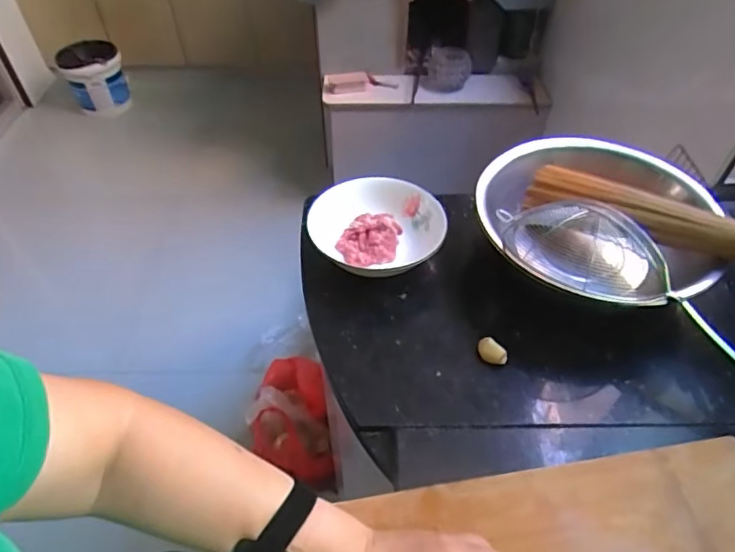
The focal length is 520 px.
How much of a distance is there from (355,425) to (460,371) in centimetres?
12.9

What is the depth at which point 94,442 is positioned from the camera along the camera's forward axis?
0.318m

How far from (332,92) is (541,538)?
4.840 ft

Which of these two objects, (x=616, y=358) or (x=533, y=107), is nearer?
(x=616, y=358)

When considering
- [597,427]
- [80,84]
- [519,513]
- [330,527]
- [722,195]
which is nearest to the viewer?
[330,527]

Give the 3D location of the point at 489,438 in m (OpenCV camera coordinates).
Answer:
(0.121, 0.161, 0.514)

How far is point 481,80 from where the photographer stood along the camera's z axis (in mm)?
1627

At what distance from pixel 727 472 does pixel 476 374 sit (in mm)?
237

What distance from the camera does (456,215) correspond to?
0.741m

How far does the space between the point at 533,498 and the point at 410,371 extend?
0.580ft

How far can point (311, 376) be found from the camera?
140.5cm

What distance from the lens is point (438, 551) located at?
1.209ft

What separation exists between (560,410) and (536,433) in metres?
0.040

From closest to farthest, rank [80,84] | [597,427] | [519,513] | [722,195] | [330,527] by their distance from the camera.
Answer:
[330,527]
[519,513]
[597,427]
[722,195]
[80,84]

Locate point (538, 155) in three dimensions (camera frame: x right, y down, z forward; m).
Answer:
(0.233, -0.164, 0.705)

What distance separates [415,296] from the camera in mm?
643

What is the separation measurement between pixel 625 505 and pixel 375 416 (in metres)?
0.236

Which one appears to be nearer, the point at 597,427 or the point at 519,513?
the point at 519,513

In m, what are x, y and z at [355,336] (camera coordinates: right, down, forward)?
(-0.014, 0.070, 0.604)

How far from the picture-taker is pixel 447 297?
648 mm

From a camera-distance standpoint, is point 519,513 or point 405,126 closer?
point 519,513

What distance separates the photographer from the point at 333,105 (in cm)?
164.8

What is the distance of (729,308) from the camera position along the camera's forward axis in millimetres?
626
